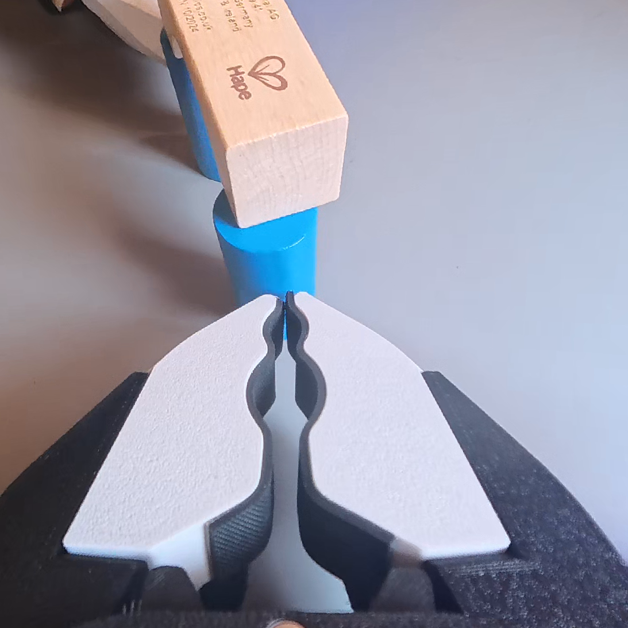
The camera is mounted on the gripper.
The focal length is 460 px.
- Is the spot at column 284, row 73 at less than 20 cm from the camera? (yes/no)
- yes
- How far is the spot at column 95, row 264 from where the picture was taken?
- approximately 19.1 cm
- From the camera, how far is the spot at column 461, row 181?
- approximately 21.4 cm
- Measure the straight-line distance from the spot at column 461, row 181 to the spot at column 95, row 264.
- approximately 16.5 cm
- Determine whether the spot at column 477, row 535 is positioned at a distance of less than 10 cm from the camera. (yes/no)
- yes
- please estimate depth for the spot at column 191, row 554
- approximately 6.3 cm
